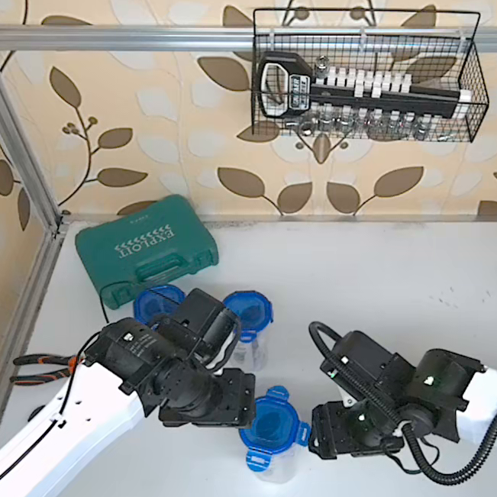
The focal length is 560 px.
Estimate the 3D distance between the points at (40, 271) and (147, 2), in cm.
61.0
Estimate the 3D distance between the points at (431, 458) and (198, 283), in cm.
63.6
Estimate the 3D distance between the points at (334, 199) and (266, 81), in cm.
42.9
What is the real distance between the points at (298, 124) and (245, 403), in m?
0.459
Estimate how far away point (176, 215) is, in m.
1.222
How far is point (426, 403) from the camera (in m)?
0.548
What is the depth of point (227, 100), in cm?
103.7
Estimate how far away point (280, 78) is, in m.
0.846
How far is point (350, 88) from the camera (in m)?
0.838
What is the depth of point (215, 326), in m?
0.600
